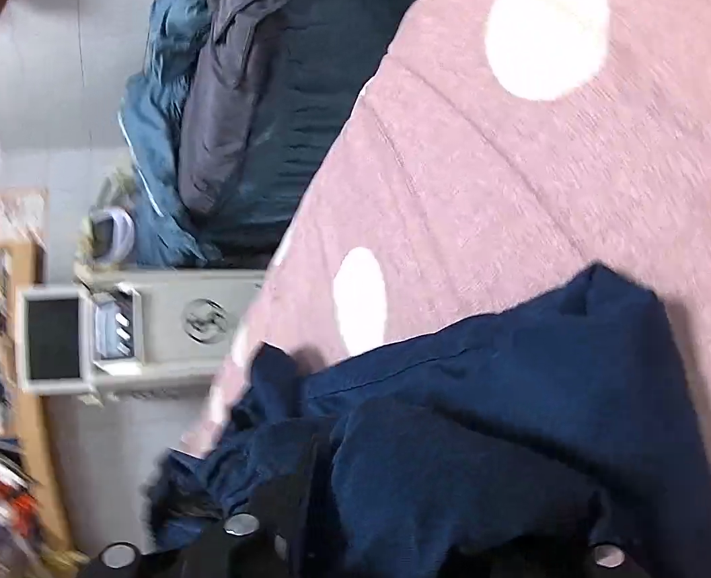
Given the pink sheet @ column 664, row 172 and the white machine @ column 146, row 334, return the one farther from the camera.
The white machine lies farther out.

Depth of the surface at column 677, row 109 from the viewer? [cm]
Approximately 9.1cm.

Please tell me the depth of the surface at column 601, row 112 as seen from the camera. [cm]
12.3cm, roughly.

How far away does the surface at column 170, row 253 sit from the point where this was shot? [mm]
Maybe 1380mm.

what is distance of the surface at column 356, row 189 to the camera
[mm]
The surface at column 356, row 189 sits about 286mm away.

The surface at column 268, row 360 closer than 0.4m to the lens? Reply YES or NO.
YES

